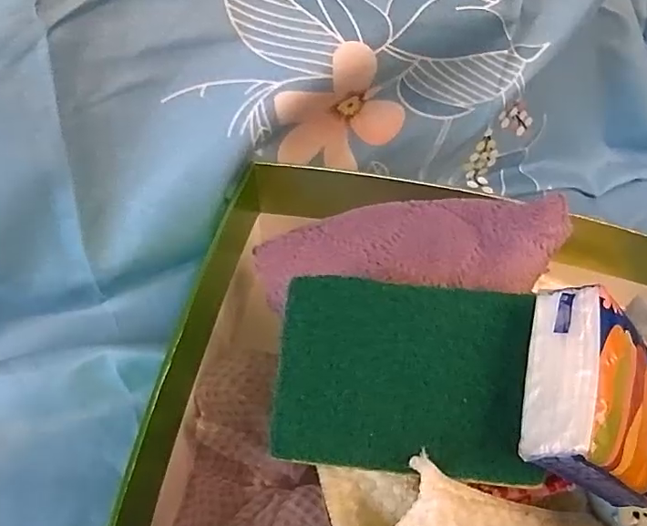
the green scouring sponge near 392,376 depth estimate: 16.7 cm.
the green box near 163,397 camera range: 19.1 cm.
depth at the mauve waffle cloth near 246,513: 18.5 cm.
Euclidean the green scouring sponge near 392,376–the mauve waffle cloth near 246,513: 7.5 cm.
camera-to-orange tissue pack near 620,404 distance: 13.6 cm.
